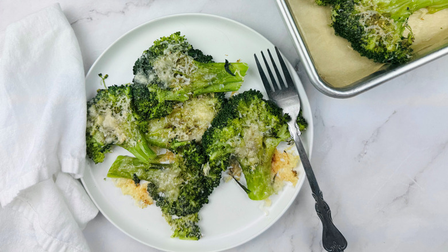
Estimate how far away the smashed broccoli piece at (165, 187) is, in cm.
47.0
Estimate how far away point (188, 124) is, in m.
0.468
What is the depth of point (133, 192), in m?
0.482
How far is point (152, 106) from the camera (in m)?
0.465
